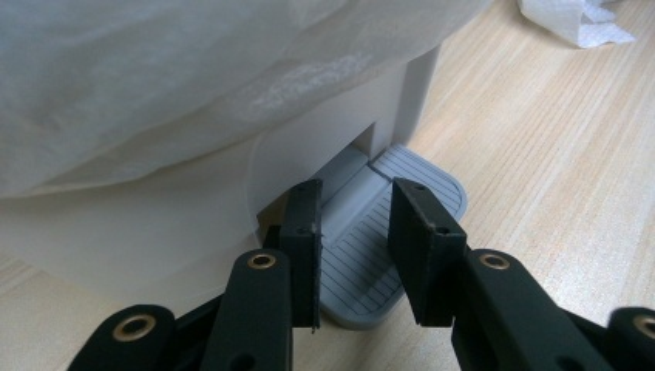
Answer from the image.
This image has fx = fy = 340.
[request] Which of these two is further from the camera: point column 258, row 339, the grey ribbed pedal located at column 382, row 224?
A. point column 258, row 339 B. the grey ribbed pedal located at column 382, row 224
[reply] B.
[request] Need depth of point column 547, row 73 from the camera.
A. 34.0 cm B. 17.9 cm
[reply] B.
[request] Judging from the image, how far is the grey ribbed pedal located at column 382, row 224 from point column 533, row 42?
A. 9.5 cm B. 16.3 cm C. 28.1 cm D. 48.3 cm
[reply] B.
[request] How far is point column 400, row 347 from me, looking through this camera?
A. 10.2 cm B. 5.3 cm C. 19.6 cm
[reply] A.
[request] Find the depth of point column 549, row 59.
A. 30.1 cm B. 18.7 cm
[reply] B.
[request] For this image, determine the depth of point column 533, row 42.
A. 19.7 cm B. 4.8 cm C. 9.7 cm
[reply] A.
